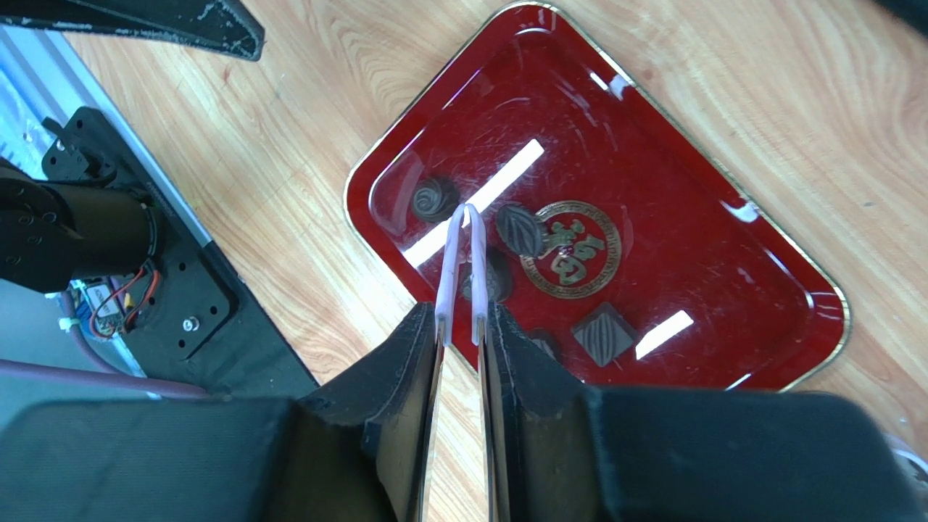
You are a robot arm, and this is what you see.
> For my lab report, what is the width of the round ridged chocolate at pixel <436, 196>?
It measures about 1.1 inches.
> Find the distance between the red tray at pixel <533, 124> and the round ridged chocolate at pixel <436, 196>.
Estimated: 2.7 inches.
